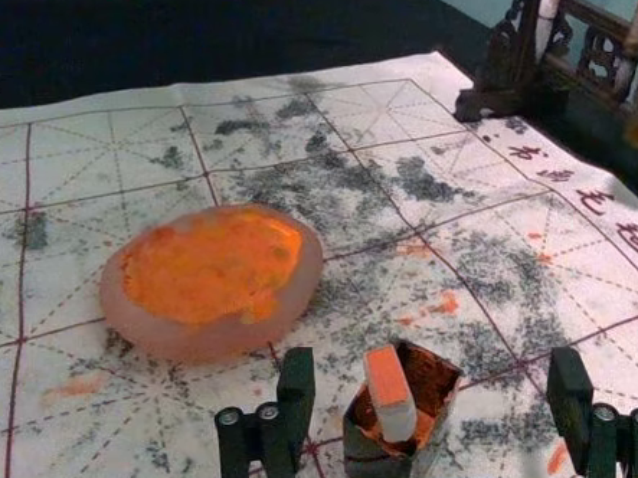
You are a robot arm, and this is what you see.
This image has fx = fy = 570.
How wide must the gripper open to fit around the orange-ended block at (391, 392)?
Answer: 1.1 cm.
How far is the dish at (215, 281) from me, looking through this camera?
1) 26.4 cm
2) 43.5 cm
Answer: 1
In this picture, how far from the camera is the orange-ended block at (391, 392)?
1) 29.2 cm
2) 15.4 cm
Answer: 2
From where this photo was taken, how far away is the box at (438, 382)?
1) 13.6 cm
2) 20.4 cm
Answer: 2
